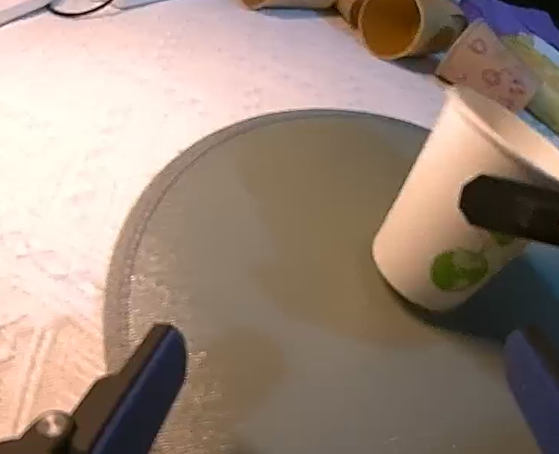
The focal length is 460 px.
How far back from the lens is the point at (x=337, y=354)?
Maybe 17.4 centimetres.
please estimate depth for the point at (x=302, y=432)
Somewhere near 14.9 centimetres.
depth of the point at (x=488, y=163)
I'd estimate 15.1 centimetres.
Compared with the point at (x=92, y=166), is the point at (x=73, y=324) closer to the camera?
Yes.
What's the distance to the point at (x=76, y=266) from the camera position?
The depth is 17.0 centimetres.
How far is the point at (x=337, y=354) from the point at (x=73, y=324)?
Best guess: 10.1 centimetres.
